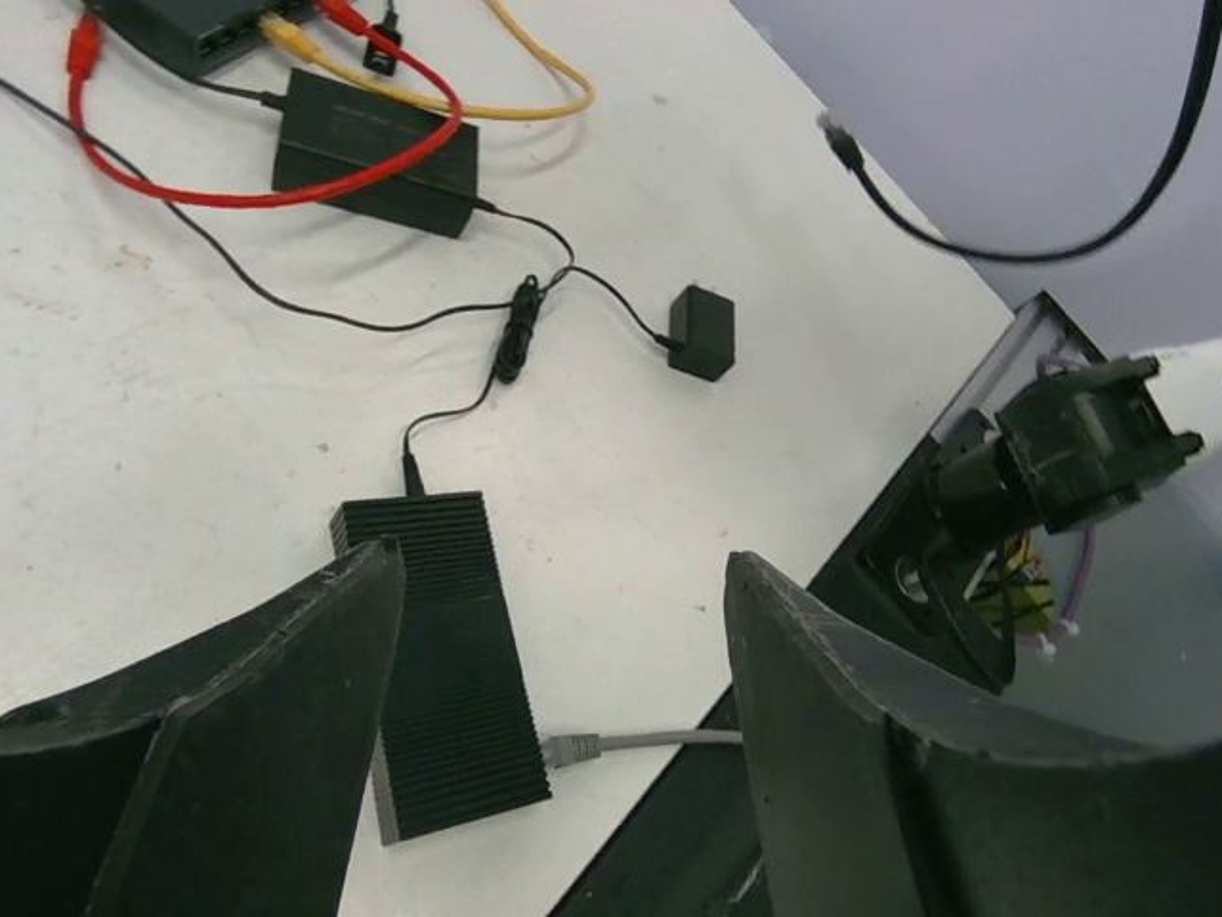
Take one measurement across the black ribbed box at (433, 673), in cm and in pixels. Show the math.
Actual size ≈ 13.6 cm
Edge pixels: (393, 500), (467, 820)
Size in the image = √((467 - 393)² + (820 - 500)²) = 328 px
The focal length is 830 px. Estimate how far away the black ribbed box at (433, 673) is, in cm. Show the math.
Distance from the camera = focal length × actual size / size in the image = 830 × 13.6 / 328 = 34.4 cm
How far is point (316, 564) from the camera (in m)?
0.366
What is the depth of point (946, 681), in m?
0.087
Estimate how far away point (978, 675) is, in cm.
50.7
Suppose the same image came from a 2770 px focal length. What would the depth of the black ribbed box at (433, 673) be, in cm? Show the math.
Distance from the camera = focal length × actual size / size in the image = 2770 × 13.6 / 328 = 114.9 cm
